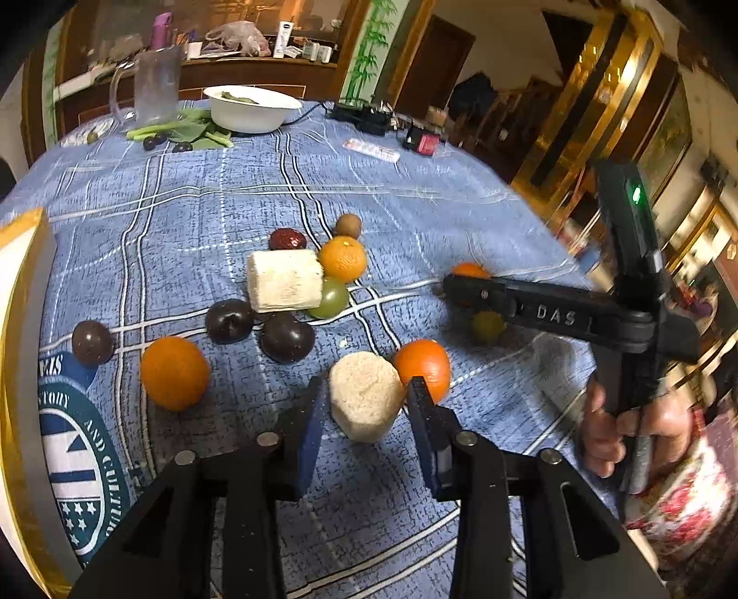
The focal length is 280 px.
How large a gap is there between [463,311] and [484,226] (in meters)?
0.170

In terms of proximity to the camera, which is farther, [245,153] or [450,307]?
[245,153]

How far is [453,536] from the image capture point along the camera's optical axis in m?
0.106

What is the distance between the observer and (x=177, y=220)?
0.184 meters

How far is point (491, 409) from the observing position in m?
0.158

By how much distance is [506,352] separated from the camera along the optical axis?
0.191 meters

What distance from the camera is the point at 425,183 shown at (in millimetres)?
352

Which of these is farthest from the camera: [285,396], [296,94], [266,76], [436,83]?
[436,83]

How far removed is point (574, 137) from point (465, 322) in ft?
7.482

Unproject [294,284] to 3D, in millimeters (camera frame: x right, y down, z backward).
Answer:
(-35, -13, -134)

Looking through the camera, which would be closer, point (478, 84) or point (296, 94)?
point (296, 94)

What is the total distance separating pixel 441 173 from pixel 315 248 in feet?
0.967

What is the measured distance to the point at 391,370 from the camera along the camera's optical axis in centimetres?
13.0

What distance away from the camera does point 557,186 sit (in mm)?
1671

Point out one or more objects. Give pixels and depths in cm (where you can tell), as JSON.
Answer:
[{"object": "yellow-rimmed tray", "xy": [18, 322]}, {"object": "pale cut fruit chunk", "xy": [364, 401], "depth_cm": 11.7}]

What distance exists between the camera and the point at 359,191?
11.19 inches

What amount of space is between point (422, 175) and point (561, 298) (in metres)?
0.319

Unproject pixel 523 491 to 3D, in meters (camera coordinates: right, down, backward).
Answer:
(0.046, 0.054, -0.062)
